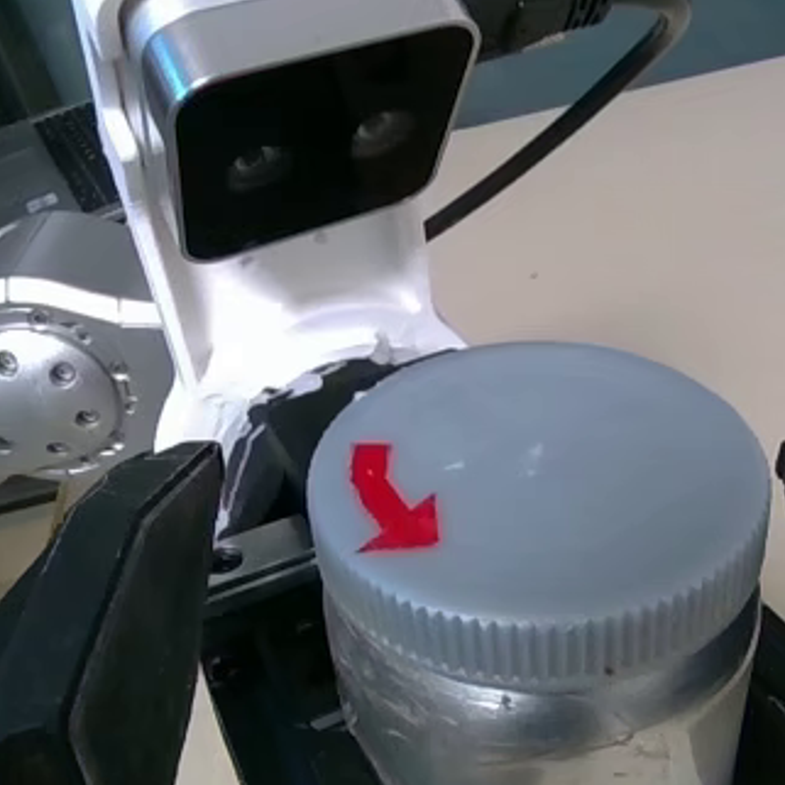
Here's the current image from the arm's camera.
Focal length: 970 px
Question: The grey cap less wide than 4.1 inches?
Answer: Yes.

